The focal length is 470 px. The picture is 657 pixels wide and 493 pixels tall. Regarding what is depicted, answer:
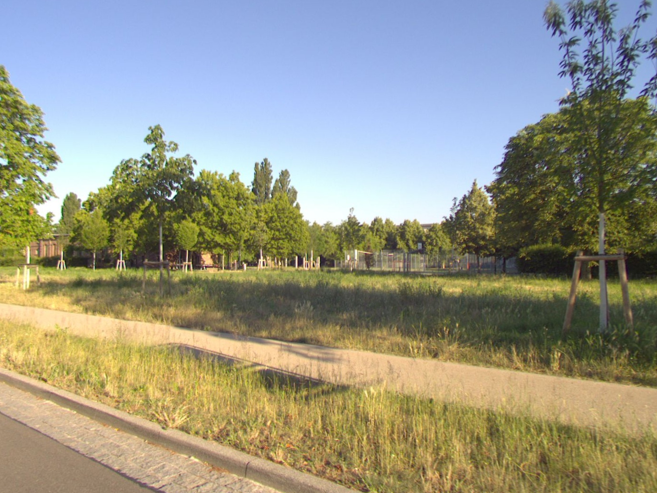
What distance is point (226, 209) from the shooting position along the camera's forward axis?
157 ft

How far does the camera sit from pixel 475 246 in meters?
44.9

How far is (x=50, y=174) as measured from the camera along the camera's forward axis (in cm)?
2767

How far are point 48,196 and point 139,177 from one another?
672 inches

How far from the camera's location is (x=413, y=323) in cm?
1043

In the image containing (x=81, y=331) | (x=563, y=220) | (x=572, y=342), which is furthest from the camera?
(x=563, y=220)

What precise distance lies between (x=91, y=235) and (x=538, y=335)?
180ft

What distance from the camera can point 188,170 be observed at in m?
14.1

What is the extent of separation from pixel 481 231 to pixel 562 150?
762 inches

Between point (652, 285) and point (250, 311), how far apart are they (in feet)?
80.8

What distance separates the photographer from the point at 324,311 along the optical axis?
12.5 meters

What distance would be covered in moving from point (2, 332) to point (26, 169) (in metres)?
21.8

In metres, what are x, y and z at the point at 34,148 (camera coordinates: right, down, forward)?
(-16.97, -5.49, 26.42)

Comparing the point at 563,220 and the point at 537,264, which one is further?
the point at 537,264

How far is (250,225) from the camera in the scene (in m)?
50.6

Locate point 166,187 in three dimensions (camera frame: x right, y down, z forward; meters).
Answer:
(-4.95, -1.76, 14.17)

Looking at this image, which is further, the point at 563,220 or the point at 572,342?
the point at 563,220

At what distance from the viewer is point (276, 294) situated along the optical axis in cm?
1473

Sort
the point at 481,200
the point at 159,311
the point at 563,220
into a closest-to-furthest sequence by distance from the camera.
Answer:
the point at 159,311
the point at 563,220
the point at 481,200

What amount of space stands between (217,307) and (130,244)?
4840 centimetres

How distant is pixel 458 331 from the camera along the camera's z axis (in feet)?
26.4

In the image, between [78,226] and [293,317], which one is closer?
[293,317]

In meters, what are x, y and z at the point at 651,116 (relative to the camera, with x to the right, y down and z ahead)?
(4.84, -1.90, 7.44)
